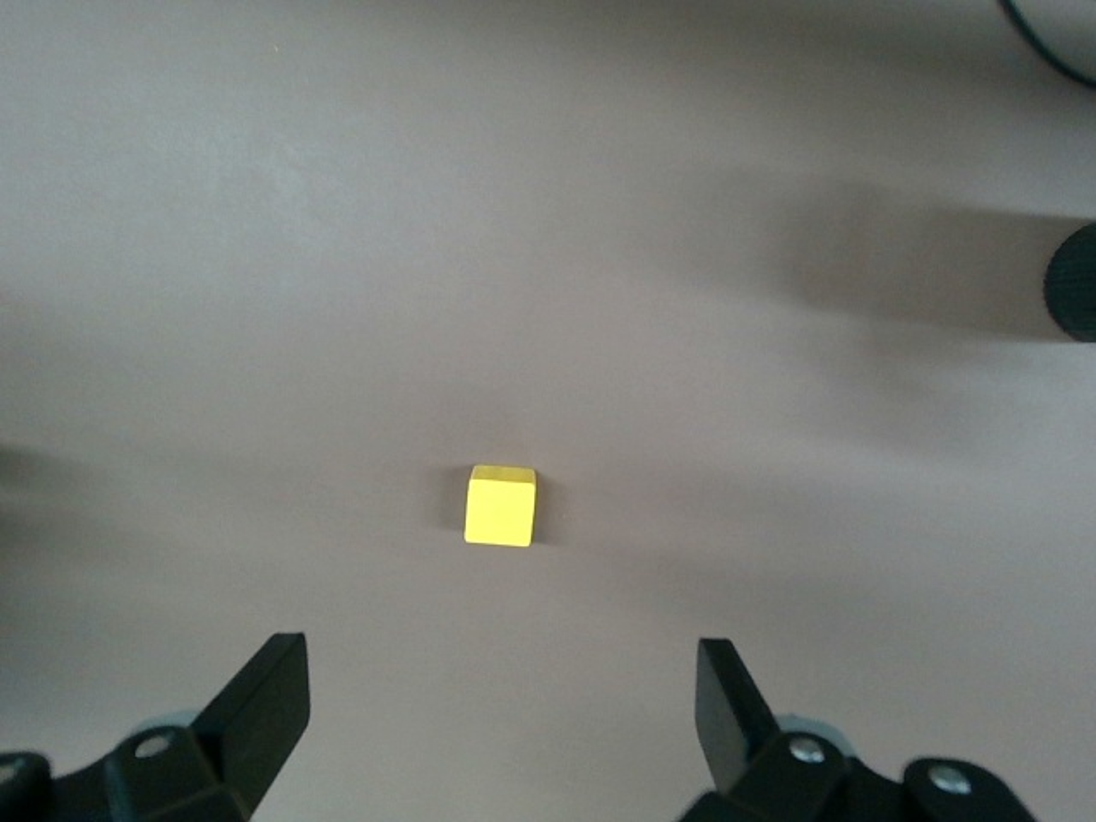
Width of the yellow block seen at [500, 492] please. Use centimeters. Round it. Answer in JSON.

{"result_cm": 5}

